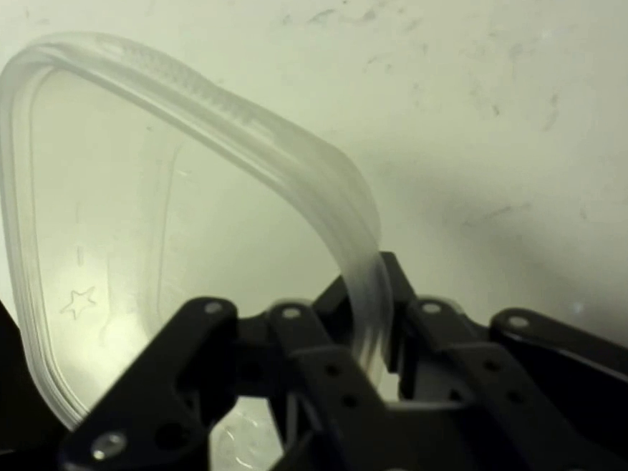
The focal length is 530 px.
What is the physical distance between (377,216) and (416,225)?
2.2 cm

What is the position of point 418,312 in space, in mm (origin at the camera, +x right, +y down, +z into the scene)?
(25, 19, 131)

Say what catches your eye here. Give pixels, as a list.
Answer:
- short faint stroke (80, 255)
- lunch box (184, 219)
- outlined star (78, 303)

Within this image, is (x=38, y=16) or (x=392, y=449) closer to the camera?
(x=392, y=449)

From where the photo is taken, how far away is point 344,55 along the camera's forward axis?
0.339m

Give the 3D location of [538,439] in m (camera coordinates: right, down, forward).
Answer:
(0.033, 0.030, 0.080)

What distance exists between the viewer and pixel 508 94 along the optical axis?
313mm

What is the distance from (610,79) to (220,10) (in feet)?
0.812

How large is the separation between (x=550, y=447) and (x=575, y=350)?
0.043 metres

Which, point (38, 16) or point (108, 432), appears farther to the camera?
point (38, 16)

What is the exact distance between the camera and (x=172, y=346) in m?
0.108

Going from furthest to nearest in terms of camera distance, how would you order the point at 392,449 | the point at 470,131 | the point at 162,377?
the point at 470,131
the point at 162,377
the point at 392,449

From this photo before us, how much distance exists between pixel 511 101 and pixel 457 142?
0.038 m

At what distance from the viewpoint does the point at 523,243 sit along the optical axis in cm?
28.8

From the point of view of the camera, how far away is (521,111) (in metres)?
0.309

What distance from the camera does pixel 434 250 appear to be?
29.5 cm

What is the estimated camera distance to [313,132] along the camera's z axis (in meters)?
0.327

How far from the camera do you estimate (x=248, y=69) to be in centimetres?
34.8
